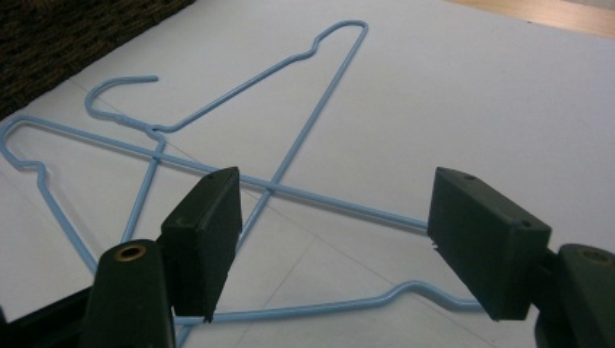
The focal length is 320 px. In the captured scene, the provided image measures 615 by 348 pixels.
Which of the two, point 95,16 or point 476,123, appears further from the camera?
point 95,16

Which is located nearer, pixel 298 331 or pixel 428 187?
pixel 298 331

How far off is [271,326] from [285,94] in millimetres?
180

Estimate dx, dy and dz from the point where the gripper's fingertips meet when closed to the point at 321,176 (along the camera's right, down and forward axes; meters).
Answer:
(0.001, -0.005, 0.107)

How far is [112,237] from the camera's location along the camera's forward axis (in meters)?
0.203

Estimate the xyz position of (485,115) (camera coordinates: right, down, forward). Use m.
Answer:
(0.137, -0.045, 0.240)

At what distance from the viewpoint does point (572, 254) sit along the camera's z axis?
0.214 feet

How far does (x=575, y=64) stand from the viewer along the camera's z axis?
10.46 inches

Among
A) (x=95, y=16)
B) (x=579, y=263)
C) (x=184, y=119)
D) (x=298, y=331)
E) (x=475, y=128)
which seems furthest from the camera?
(x=95, y=16)

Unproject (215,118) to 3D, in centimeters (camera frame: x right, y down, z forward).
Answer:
(-7.5, -4.5, 25.8)

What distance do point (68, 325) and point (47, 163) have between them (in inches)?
9.51

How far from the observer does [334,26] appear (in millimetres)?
320

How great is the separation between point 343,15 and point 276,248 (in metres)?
0.263

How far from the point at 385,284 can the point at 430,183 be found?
7.6 cm

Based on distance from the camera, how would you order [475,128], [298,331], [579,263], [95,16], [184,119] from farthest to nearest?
[95,16]
[184,119]
[475,128]
[298,331]
[579,263]

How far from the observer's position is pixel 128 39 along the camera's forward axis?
1.074ft

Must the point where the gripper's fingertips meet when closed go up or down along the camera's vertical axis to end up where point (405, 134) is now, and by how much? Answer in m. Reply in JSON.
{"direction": "up", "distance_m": 0.036}

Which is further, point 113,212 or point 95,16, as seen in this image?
point 95,16

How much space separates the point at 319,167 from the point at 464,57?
17.6cm

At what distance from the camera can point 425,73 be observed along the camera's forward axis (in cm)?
27.2

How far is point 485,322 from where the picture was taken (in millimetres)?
160

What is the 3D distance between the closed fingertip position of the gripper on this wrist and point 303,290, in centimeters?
8.7

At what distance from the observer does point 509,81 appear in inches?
10.19

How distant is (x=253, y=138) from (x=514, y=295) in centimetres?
20.1

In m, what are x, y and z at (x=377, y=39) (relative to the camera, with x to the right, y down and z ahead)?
(0.068, -0.129, 0.304)

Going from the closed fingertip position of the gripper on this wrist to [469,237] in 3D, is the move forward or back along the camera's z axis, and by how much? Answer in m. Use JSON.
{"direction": "back", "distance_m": 0.030}

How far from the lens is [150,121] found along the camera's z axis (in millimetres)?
261
